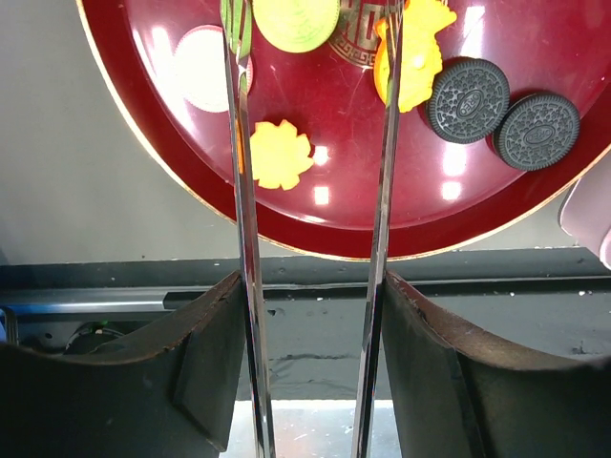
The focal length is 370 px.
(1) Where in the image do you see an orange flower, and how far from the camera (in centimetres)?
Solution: (x=278, y=152), 22.2 centimeters
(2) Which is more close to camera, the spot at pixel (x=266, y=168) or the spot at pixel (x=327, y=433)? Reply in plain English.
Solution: The spot at pixel (x=266, y=168) is closest.
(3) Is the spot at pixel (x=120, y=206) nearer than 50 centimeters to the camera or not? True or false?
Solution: true
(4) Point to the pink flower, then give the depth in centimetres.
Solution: This photo doesn't show any pink flower.
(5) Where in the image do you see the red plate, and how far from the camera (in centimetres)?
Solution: (x=364, y=205), 25.4 centimeters
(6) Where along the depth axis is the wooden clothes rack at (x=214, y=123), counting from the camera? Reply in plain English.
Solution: I don't see the wooden clothes rack anywhere in the frame.
